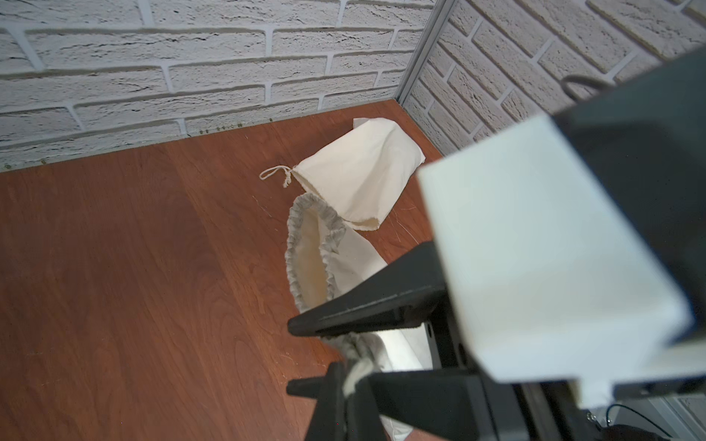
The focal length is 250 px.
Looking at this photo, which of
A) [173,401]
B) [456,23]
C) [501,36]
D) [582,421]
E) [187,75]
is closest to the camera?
[582,421]

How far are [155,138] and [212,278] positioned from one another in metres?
0.277

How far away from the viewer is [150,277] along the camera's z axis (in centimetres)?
33.7

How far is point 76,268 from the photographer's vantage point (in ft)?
1.037

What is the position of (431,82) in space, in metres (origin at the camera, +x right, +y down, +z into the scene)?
(0.214, -0.352, 0.699)

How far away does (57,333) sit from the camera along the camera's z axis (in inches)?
11.05

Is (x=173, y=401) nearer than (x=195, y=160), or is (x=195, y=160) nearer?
(x=173, y=401)

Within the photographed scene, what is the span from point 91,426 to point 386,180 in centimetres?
48.0

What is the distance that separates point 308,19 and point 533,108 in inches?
18.90

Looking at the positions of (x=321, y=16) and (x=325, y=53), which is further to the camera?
(x=325, y=53)

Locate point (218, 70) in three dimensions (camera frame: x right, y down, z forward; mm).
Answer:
(-229, -239, 426)

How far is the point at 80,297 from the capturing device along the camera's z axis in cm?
30.4

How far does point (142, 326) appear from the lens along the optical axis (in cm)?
30.9

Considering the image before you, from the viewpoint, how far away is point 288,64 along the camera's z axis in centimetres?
49.0

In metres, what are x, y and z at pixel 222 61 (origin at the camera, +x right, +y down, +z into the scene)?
(-0.219, -0.249, 0.419)

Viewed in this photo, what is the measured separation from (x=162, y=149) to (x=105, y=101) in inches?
3.53

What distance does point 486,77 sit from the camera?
1.934 feet

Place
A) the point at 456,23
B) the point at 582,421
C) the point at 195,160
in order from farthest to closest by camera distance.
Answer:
the point at 456,23 → the point at 195,160 → the point at 582,421

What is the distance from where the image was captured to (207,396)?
0.972 feet

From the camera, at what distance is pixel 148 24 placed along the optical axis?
0.334 m

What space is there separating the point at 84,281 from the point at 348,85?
1.949ft

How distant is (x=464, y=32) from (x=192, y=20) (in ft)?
1.826
